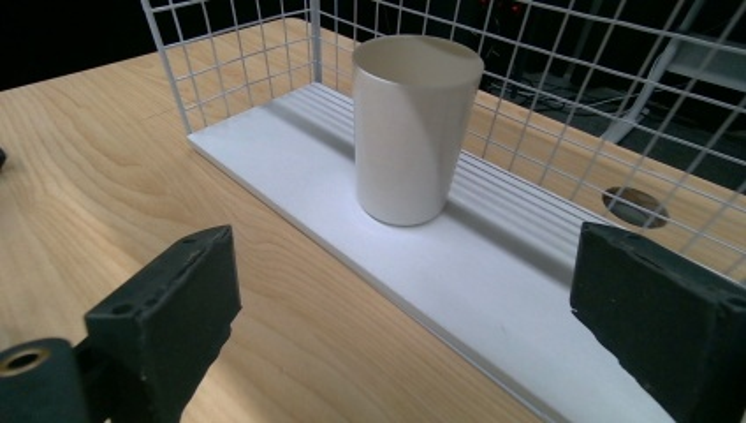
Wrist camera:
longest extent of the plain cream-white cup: 11.8 centimetres
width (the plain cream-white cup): 6.4 centimetres
